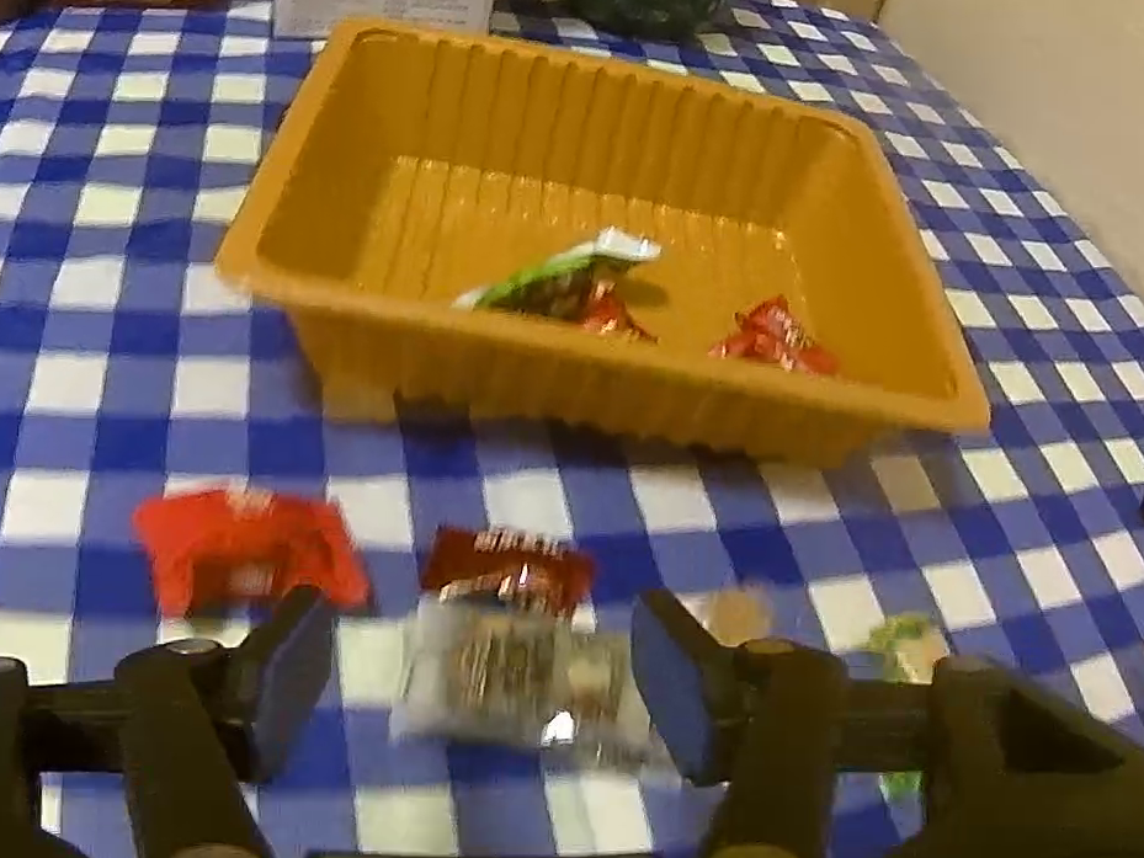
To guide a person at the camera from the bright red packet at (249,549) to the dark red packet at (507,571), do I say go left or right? right
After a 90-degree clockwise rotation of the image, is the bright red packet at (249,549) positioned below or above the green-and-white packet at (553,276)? above
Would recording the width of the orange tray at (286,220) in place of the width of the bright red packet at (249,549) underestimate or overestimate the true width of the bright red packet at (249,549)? overestimate
